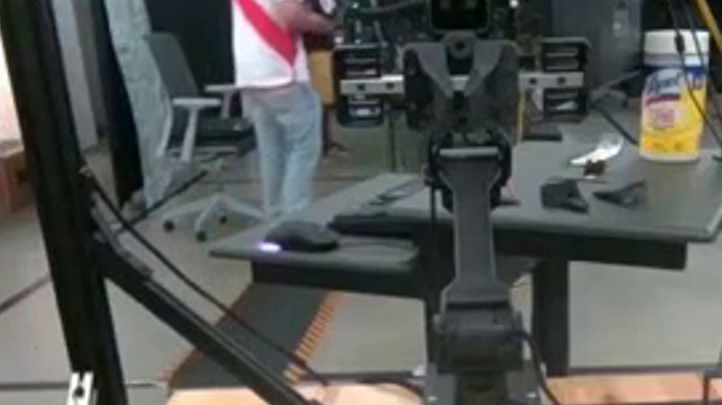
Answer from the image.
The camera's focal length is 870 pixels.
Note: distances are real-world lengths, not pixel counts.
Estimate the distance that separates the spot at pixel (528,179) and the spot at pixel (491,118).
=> 74.9 cm
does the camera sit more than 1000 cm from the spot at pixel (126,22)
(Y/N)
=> N
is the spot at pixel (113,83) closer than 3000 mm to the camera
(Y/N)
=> N
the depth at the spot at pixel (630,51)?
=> 139.6 cm
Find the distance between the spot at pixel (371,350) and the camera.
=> 327.6 cm
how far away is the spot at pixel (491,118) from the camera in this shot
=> 60.0 cm
